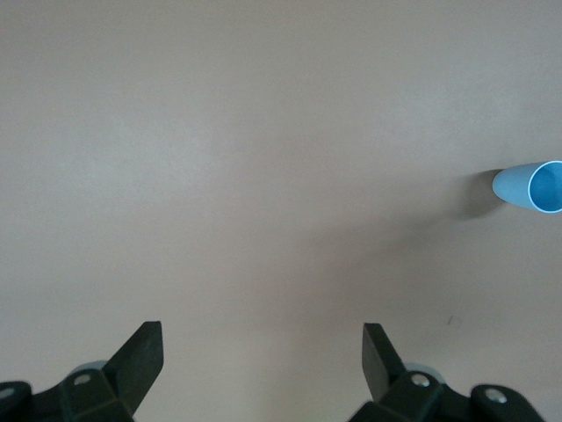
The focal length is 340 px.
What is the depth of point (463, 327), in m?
0.641
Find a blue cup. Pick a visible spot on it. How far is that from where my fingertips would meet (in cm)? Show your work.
Where the fingertips would meet: pixel (262, 343), depth ≈ 16.4 cm
Blue cup: pixel (543, 188), depth ≈ 56.1 cm
Forward = object depth - fingertip depth = 56.1 - 16.4 = 39.7 cm
Right of the fingertips ≈ 44.2 cm
Down from the fingertips ≈ -10.6 cm
Straight-line distance = sqrt(forward^2 + right^2 + down^2) = sqrt(39.7^2 + 44.2^2 + (-10.6)^2) = 60.3 cm
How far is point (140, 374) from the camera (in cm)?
13.0
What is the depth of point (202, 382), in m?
0.643
